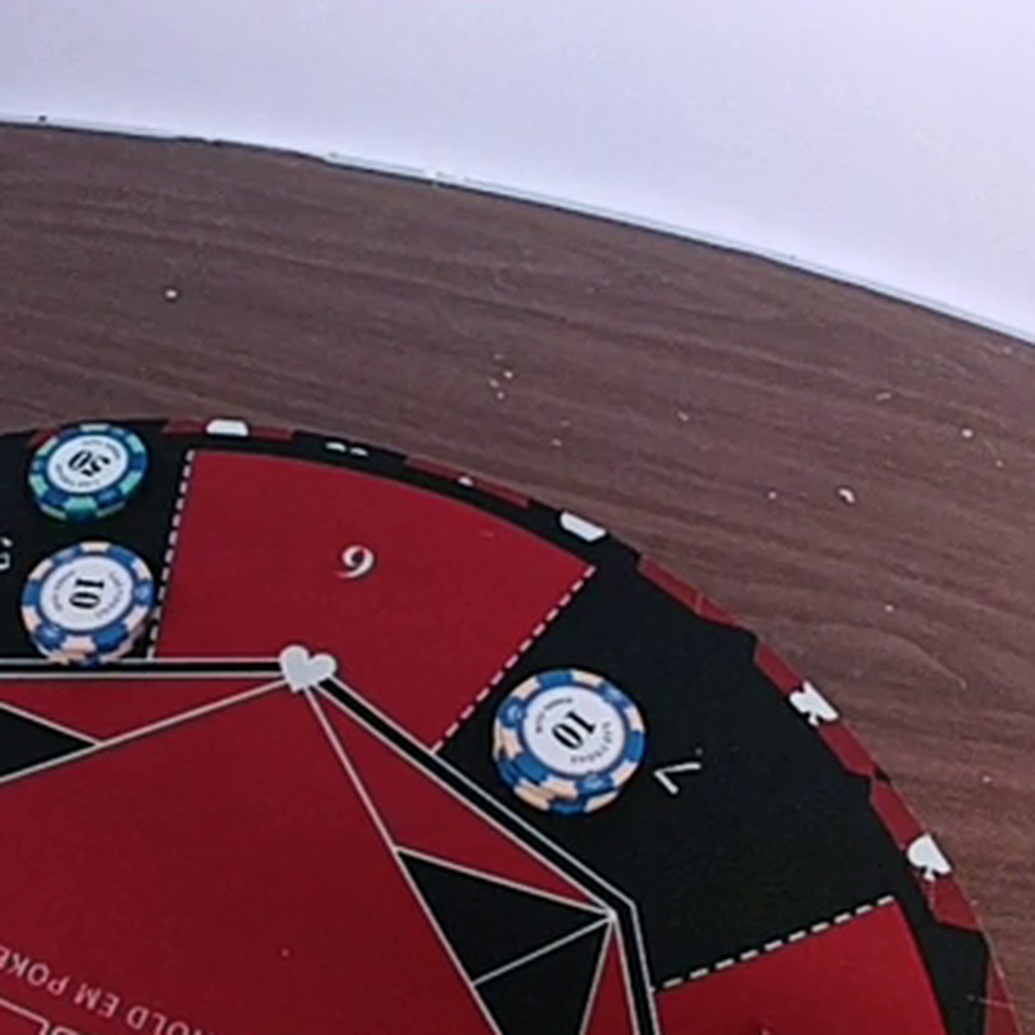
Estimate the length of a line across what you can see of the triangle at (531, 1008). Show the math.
Actual size ≈ 2.6 cm
Edges: (480, 995), (583, 1023)
Size in pixels = √((583 - 480)² + (1023 - 995)²) = 107 px
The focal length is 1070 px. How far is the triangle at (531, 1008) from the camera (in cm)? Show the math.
Distance from the camera = focal length × actual size / size in pixels = 1070 × 2.6 / 107 = 26.0 cm
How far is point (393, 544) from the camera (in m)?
0.338
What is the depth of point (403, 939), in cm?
25.7
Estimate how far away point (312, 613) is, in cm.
31.7
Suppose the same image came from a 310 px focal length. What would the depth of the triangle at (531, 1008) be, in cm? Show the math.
Distance from the camera = focal length × actual size / size in pixels = 310 × 2.6 / 107 = 7.5 cm
